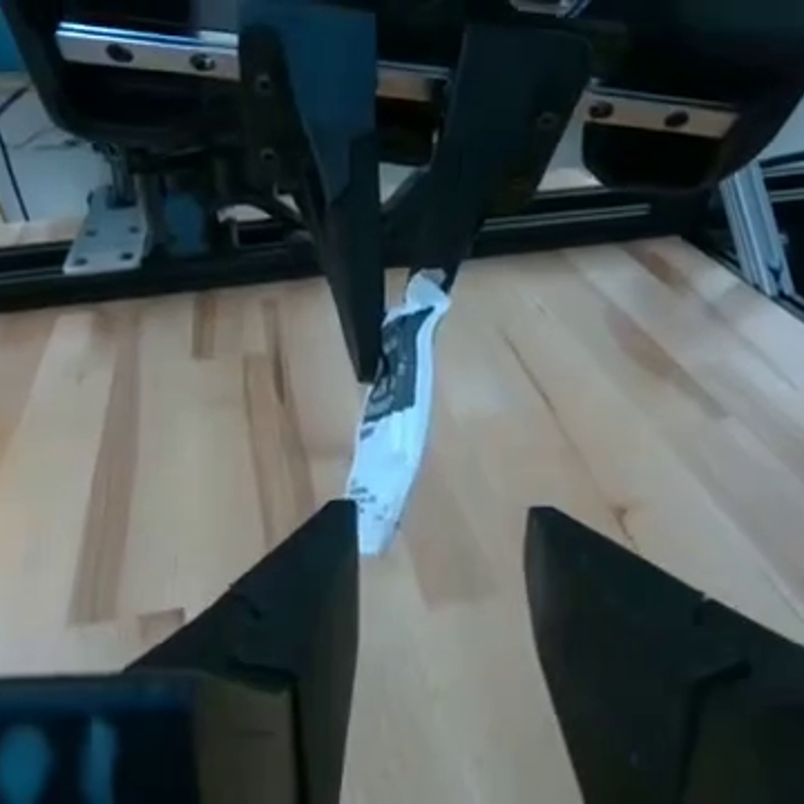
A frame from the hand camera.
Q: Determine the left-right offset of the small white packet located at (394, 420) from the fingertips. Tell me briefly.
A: 0.008 m left or so.
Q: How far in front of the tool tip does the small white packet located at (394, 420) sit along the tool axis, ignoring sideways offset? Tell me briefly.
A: About 0.027 m.
